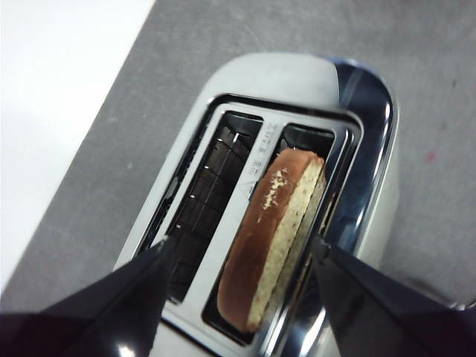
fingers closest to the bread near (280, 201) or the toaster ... The bread.
